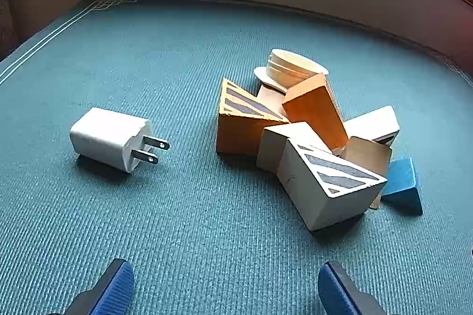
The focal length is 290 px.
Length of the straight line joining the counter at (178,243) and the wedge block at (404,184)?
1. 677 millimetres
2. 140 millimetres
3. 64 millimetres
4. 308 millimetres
2. 140 millimetres

